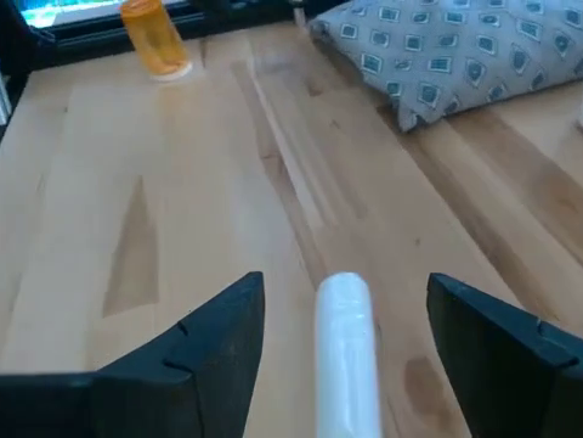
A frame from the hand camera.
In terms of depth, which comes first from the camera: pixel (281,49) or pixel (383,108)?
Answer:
Pixel (383,108).
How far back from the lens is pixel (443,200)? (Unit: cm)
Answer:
24.7 centimetres.
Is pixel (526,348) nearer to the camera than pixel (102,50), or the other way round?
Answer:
Pixel (526,348).
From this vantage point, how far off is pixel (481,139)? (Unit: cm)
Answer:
28.4 centimetres.
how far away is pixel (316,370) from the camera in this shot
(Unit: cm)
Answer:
17.0 centimetres.
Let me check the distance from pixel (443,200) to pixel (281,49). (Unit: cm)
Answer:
26.6 centimetres.
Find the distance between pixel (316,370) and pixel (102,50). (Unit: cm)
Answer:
44.7 centimetres.
